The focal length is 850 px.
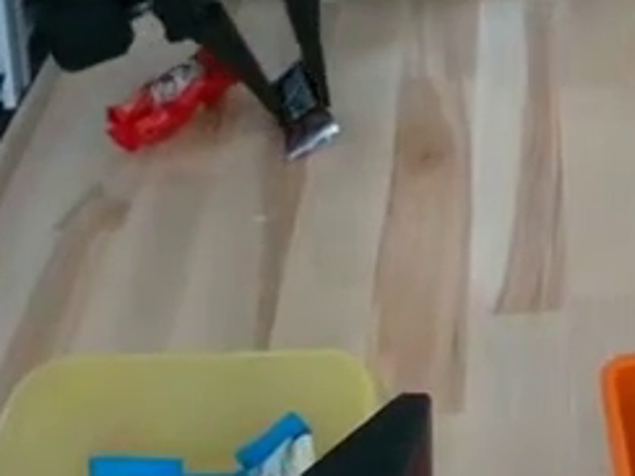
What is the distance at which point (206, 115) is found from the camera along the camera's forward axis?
502 millimetres

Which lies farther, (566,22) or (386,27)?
(386,27)

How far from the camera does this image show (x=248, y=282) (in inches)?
16.03

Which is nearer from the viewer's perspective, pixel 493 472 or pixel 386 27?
pixel 493 472

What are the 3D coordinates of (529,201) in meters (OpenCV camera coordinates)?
(0.101, -0.018, 0.396)

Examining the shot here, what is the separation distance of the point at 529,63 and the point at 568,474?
9.79 inches

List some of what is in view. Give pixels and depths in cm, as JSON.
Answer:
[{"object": "red candy", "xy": [165, 102], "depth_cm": 48.1}]

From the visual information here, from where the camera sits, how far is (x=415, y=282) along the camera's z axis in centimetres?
38.1

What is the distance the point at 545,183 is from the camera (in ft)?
1.316

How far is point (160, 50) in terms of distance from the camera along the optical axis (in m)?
0.559

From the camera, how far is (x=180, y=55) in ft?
1.804

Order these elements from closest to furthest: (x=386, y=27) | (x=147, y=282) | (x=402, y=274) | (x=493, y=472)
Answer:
(x=493, y=472) < (x=402, y=274) < (x=147, y=282) < (x=386, y=27)

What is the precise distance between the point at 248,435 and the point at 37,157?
0.259 m

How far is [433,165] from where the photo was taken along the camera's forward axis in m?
0.429

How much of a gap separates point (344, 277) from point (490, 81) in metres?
0.148

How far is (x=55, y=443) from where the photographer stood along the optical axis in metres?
0.319

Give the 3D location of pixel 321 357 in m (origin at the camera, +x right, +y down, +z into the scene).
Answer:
(0.002, 0.040, 0.286)

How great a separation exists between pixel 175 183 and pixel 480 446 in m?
0.229
